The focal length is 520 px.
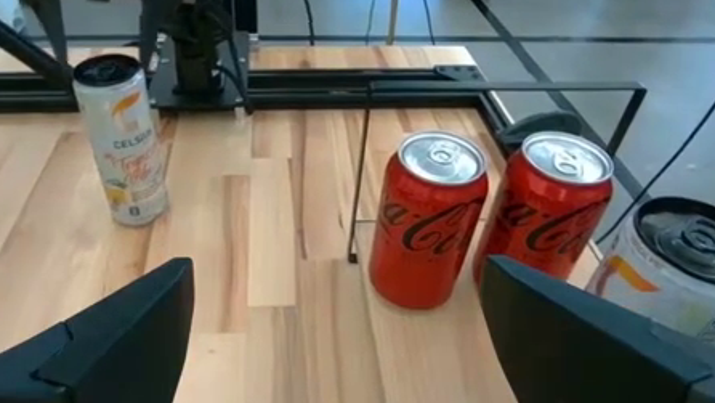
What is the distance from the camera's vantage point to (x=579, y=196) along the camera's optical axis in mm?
328

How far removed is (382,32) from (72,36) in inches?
63.77

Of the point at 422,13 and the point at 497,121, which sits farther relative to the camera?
the point at 422,13

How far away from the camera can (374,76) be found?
71.5cm

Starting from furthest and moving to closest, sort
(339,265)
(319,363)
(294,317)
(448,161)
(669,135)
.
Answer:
(669,135) > (339,265) > (294,317) > (319,363) > (448,161)

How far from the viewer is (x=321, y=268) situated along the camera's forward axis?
473 mm

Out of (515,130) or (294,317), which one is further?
(515,130)

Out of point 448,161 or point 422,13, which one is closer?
point 448,161

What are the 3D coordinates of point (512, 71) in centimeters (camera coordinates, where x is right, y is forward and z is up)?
(73.2, 258.0, 62.5)

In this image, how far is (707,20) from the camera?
324.7 centimetres

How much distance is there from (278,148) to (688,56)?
295.7 cm

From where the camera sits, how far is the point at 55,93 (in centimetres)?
61.3

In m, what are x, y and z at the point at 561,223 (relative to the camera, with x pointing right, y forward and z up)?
(0.124, 0.338, -0.014)

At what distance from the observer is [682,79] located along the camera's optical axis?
2653 mm

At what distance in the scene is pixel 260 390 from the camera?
1.242ft

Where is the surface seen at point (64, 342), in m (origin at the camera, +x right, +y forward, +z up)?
(-0.038, 0.065, -0.019)

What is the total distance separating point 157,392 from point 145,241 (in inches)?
16.68

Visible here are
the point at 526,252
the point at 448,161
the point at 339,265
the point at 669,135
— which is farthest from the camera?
the point at 669,135

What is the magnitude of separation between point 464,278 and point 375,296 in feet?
0.24

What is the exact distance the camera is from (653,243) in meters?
0.25

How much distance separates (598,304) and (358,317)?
36.4 centimetres

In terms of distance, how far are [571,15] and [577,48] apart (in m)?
0.46

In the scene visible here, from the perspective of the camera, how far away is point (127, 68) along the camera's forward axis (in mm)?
409
